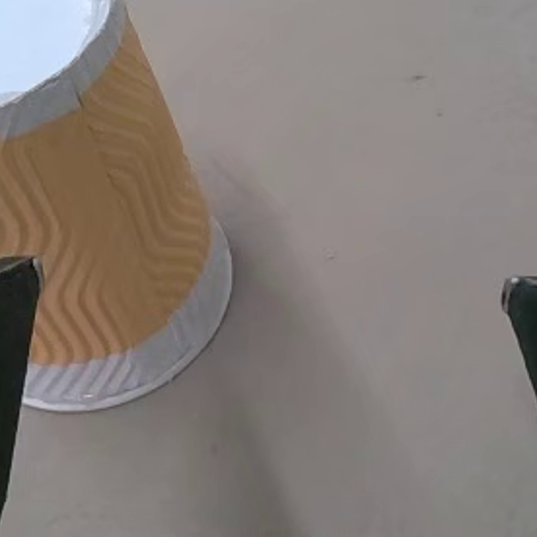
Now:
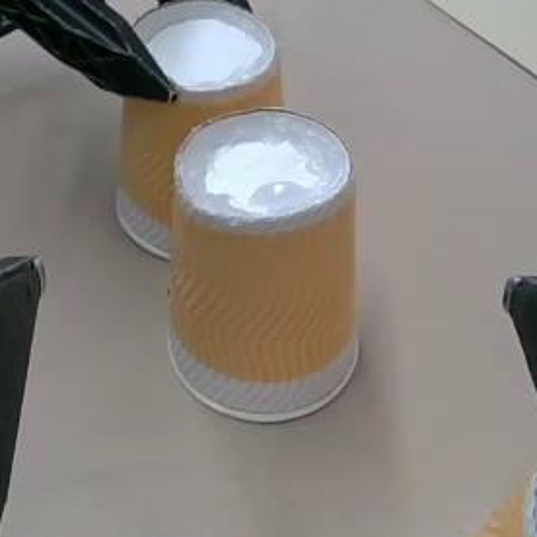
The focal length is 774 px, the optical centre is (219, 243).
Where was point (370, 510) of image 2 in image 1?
out of view
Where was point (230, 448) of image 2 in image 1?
out of view
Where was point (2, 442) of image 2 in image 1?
on the gripper
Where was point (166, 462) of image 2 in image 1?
out of view
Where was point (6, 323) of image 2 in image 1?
on the gripper
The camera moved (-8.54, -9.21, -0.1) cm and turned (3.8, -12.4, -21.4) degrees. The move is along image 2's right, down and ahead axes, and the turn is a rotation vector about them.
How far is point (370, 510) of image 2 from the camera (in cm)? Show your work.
In image 1: out of view, so can't triangulate
Estimated depth ≈ 24.0 cm
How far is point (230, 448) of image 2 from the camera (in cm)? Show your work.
In image 1: out of view, so can't triangulate
Estimated depth ≈ 25.6 cm
